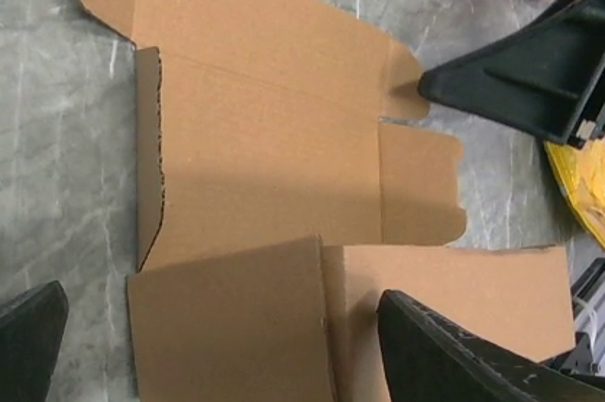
What distance is the box near [290, 204] from the robot's fingertips?
Answer: 140 millimeters
